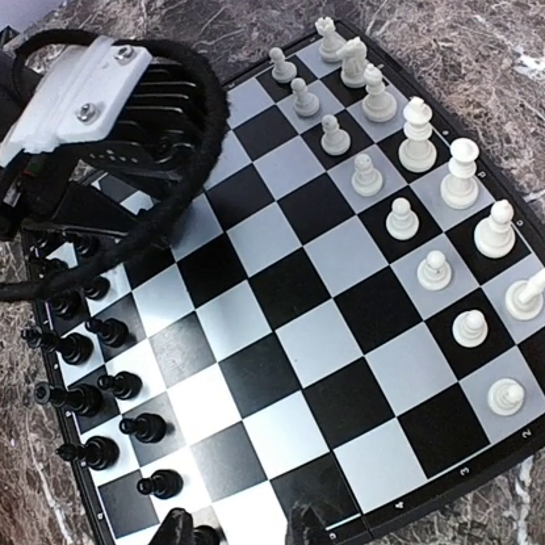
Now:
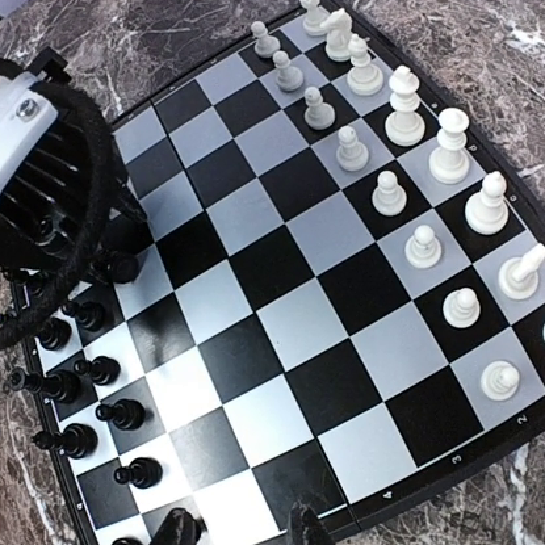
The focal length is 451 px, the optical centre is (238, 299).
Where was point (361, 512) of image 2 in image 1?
[374, 522]
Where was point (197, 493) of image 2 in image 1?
[217, 503]
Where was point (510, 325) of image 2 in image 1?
[515, 344]
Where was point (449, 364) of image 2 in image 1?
[458, 381]
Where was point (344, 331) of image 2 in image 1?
[359, 350]
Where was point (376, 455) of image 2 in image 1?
[388, 467]
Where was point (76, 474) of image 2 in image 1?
[97, 485]
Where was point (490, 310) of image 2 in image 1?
[497, 330]
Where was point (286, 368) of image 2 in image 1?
[304, 385]
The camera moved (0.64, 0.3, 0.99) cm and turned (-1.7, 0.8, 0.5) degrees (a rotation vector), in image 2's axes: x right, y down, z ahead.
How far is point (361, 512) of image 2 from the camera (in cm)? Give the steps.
In image 1: (374, 522)
Lens distortion: too large to triangulate
Depth by eye ≈ 16.8 cm
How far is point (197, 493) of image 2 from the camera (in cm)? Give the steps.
In image 1: (217, 503)
Lens distortion: too large to triangulate
Depth by eye ≈ 19.4 cm
